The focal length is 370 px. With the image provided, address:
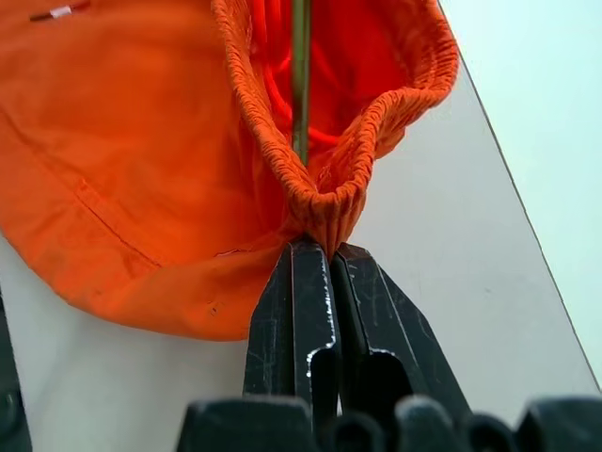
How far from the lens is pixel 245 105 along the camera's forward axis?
9.7cm

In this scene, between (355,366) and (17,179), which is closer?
(355,366)

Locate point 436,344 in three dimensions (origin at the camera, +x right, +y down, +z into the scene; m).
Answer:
(0.023, 0.020, 0.061)

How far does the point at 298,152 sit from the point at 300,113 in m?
0.015

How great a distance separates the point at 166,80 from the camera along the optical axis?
0.235 m

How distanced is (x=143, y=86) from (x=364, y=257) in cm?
20.9

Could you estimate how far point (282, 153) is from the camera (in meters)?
0.085

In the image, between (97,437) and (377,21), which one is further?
(97,437)

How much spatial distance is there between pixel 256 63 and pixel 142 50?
0.137 meters

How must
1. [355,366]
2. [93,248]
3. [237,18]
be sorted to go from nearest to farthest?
1. [355,366]
2. [237,18]
3. [93,248]

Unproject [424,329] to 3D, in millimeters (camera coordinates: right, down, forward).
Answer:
(22, 18, 63)

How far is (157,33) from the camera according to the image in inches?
9.32

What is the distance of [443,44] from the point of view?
0.110 m

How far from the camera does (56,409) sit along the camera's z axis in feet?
0.609

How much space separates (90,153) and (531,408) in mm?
216

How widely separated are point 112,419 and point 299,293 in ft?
0.595

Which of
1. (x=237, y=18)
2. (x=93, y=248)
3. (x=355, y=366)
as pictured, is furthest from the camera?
(x=93, y=248)

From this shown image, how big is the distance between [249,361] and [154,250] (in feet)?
0.430

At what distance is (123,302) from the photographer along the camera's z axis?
6.13 inches

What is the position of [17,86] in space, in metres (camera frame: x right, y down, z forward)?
(-0.157, -0.078, 0.207)

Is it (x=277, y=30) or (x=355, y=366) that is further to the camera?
(x=277, y=30)

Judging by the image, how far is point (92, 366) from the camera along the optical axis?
192 mm

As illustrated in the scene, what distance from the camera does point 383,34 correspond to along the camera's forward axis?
125mm
